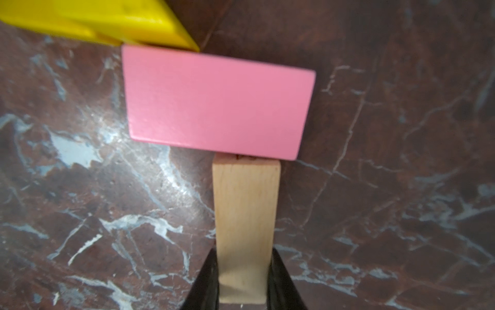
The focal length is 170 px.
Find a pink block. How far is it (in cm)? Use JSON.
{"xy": [203, 101], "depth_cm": 5.7}
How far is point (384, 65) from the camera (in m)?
0.068
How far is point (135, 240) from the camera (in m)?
0.095
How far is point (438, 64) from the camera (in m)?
0.068
